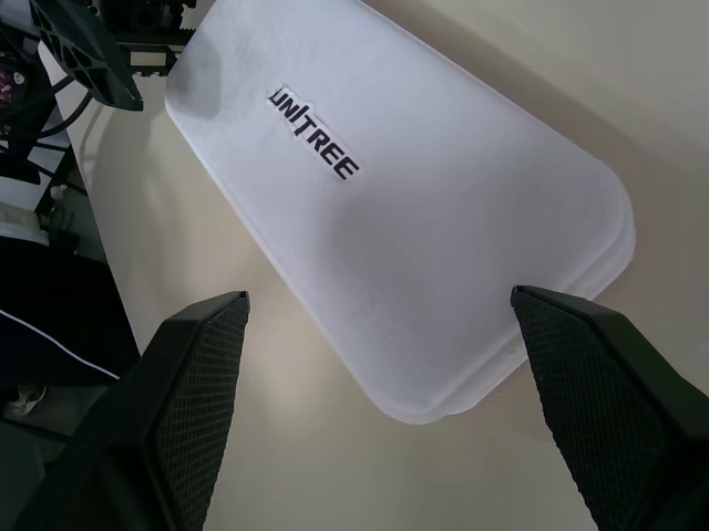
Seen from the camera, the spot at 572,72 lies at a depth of 5.1 in.
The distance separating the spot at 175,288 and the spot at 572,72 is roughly 8.4 in.
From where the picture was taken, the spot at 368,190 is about 5.1 in away.
